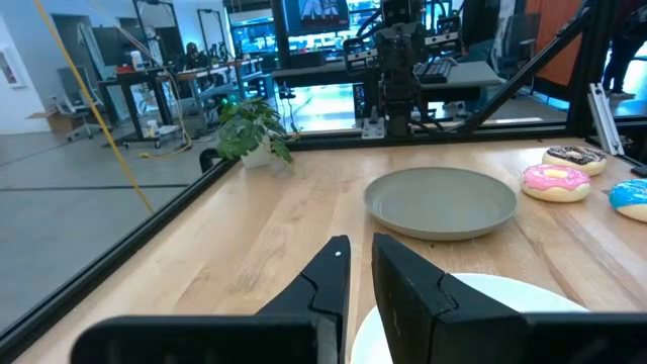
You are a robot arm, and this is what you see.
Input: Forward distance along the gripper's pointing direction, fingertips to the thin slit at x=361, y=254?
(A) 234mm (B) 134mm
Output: A
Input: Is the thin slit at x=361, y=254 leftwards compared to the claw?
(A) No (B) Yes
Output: A
